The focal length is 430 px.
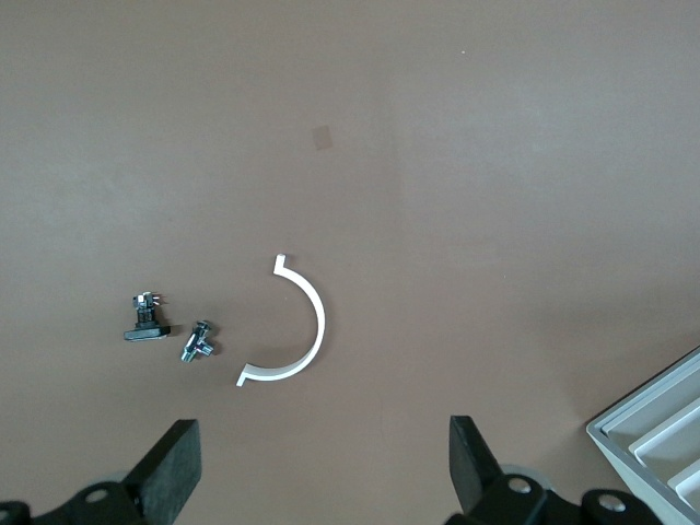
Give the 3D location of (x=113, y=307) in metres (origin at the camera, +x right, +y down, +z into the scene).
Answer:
(-0.340, 0.057, 0.596)

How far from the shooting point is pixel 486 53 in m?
0.551

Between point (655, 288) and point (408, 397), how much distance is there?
383mm

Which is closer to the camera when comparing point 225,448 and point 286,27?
point 286,27

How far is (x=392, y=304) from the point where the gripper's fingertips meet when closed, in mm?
438

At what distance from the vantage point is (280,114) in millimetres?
561

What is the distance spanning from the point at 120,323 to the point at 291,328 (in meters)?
0.243

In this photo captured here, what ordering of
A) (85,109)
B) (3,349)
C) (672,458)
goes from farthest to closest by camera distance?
1. (3,349)
2. (85,109)
3. (672,458)

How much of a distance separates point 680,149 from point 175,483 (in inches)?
27.60

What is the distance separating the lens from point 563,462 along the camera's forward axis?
0.631 m

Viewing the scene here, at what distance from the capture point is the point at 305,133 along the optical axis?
1.851ft

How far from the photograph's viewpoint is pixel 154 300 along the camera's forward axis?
0.593 m

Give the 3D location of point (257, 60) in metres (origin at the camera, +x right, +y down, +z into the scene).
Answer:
(-0.125, -0.270, 0.551)

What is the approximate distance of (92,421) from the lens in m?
0.619

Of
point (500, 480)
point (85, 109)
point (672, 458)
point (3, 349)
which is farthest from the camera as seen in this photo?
point (3, 349)

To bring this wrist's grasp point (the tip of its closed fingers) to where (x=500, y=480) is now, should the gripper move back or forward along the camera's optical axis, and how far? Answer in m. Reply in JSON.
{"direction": "back", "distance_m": 0.058}

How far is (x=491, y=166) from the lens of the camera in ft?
1.874

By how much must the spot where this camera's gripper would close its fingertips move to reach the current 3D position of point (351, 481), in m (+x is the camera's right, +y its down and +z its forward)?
(0.008, 0.261, 0.470)

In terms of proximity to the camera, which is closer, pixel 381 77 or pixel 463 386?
pixel 381 77

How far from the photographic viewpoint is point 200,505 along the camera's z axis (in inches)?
25.15

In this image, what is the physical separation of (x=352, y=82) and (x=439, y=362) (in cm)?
40.3

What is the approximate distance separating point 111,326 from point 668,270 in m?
0.793

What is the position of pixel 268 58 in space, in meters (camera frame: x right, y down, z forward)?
(-0.111, -0.273, 0.551)

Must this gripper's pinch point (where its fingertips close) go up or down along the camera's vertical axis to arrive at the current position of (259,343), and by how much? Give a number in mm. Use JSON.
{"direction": "down", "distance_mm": 47}

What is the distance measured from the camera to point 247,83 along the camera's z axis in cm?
55.5

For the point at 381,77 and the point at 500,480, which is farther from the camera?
the point at 381,77

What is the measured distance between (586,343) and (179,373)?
23.14 inches
